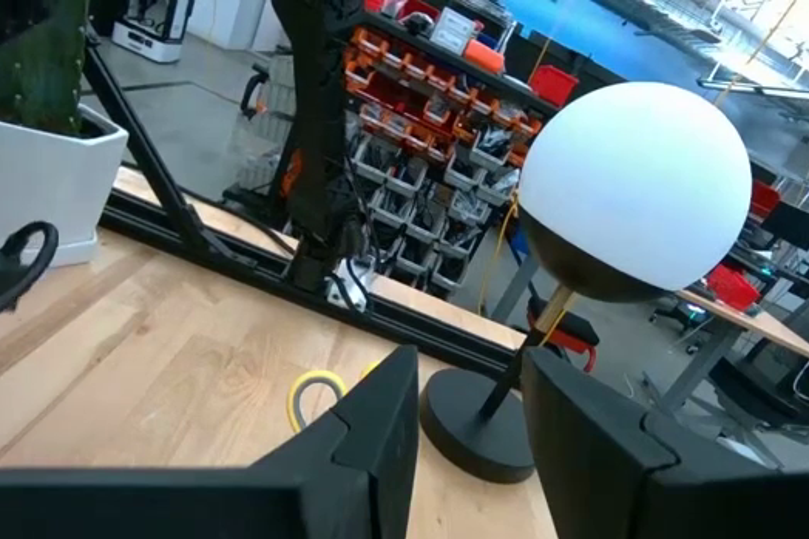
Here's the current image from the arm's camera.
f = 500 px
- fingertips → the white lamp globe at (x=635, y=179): 34.5 centimeters
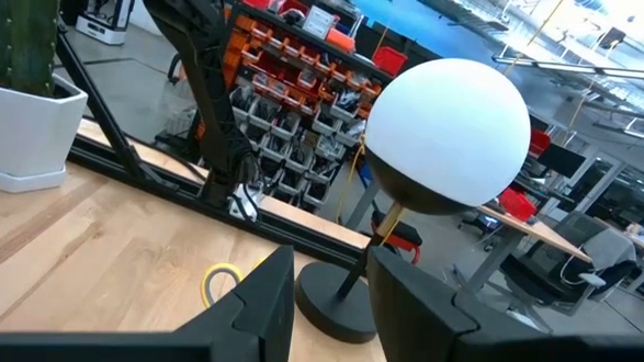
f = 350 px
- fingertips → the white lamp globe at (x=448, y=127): 34.6 centimeters
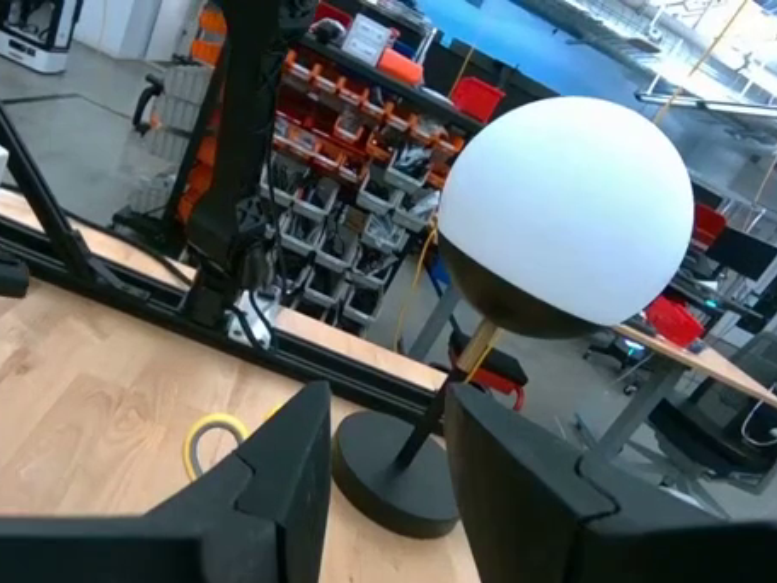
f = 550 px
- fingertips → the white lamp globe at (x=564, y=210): 34.3 centimeters
